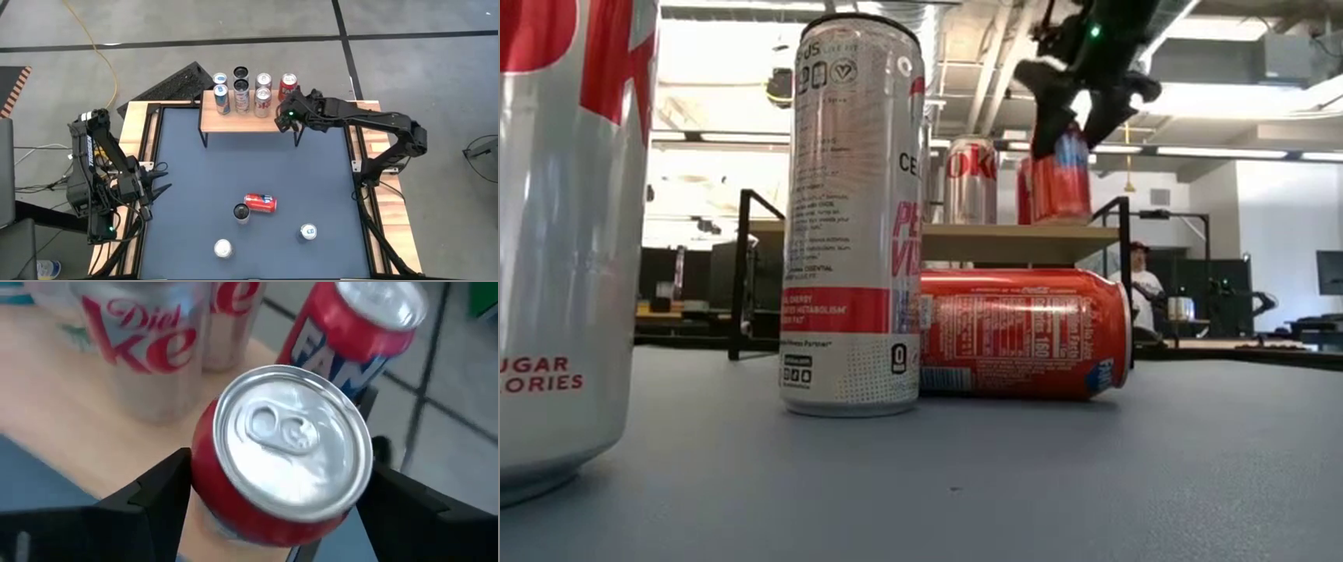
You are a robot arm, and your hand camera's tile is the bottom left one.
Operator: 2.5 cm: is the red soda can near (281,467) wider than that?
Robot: Yep.
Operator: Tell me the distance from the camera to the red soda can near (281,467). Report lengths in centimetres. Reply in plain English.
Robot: Estimated at 7.6 cm.
